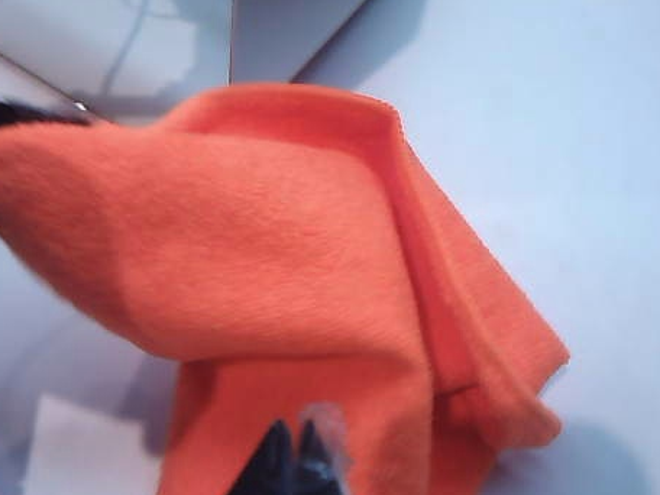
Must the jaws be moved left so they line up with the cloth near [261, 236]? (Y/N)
Y

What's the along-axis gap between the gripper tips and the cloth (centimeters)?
9.6

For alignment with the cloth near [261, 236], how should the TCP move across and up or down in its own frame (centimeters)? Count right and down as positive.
[-2.2, 3.7]

